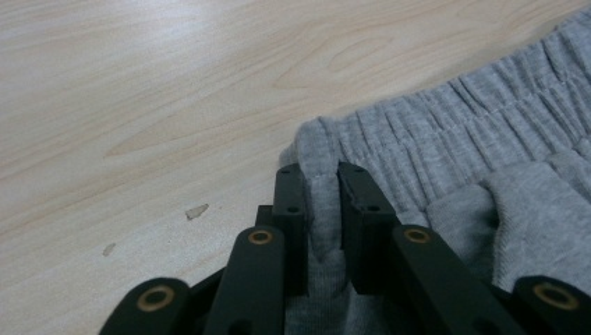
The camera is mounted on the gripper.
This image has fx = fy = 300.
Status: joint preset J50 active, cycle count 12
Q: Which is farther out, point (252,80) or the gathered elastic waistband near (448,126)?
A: Point (252,80).
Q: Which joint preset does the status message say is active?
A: J50
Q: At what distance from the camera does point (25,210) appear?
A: 4.5 inches.
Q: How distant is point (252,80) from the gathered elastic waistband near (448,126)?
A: 3.4 inches.
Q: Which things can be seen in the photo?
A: a grey garment, a wood-grain surface, black gripper fingers
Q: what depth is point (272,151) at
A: 5.0 inches.
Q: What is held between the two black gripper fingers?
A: a fold of grey fabric
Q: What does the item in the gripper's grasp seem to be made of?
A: soft knit fabric
